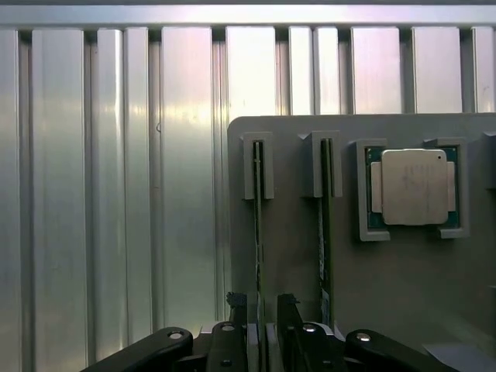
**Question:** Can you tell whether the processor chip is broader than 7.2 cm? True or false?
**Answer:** False.

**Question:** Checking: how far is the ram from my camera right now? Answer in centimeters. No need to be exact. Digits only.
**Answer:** 17

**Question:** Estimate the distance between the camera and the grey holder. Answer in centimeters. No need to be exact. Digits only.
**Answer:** 18

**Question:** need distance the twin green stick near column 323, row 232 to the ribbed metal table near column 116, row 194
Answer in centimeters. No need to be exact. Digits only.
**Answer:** 13

